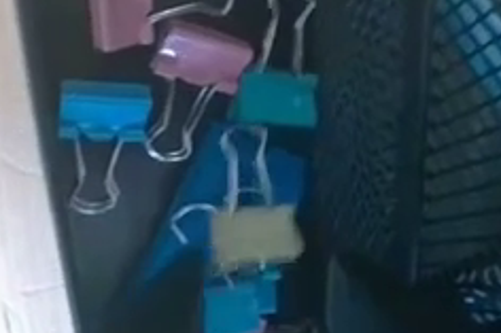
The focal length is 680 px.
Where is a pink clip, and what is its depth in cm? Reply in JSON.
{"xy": [200, 58], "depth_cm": 11.4}
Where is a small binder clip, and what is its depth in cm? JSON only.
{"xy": [277, 94], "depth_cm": 11.8}
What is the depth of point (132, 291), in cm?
12.8
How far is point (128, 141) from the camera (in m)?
0.12
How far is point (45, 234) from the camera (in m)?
0.12
